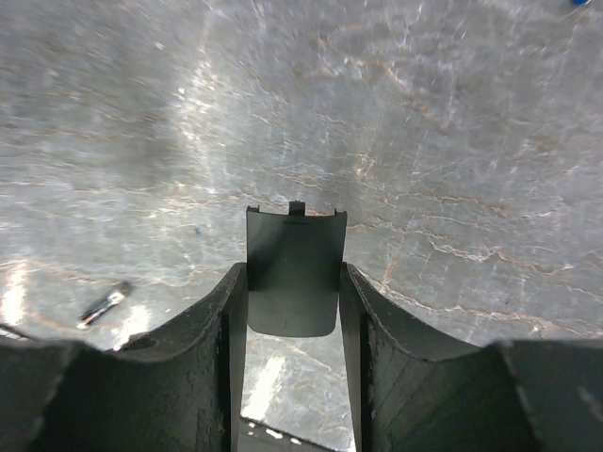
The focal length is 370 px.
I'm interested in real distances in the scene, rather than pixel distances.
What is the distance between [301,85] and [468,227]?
127mm

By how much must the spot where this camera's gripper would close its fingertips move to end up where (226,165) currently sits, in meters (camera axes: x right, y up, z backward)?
(-0.040, 0.054, -0.066)

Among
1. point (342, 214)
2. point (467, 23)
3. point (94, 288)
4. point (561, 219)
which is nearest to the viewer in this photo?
point (342, 214)

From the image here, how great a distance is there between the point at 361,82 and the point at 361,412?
0.16 meters

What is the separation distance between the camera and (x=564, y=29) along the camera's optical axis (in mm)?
184

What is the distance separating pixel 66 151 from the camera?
21.8 cm

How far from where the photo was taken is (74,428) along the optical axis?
36 millimetres

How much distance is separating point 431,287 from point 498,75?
0.414 ft

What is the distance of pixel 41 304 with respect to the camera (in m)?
0.25

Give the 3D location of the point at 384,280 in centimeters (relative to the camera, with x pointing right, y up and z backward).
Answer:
(5.3, -3.4, -23.2)

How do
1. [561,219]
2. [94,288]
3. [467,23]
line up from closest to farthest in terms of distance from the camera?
[467,23] < [561,219] < [94,288]

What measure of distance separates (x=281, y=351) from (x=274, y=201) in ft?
0.35

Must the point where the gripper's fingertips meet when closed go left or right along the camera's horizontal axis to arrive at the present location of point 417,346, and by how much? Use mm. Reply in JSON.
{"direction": "right", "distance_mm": 25}

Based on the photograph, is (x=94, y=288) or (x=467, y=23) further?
(x=94, y=288)

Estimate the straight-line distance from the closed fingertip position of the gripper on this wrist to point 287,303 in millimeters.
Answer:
13

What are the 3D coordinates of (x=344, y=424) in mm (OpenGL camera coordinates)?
(33, -145, -269)

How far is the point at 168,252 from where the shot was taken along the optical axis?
0.769 feet

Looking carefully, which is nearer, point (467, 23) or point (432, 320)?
point (467, 23)

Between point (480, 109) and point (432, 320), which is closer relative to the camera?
point (480, 109)

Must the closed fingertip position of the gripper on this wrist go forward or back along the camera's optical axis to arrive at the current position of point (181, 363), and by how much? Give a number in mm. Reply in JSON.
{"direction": "back", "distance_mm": 91}

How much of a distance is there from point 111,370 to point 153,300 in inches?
8.70

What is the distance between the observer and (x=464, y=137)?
0.20 m

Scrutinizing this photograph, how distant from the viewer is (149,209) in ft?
0.74

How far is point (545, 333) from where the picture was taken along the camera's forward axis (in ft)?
0.78

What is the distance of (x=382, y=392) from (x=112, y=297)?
21.5 centimetres

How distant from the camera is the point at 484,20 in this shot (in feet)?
0.61

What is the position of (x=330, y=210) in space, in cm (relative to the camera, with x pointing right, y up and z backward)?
(1.8, 1.0, -22.0)
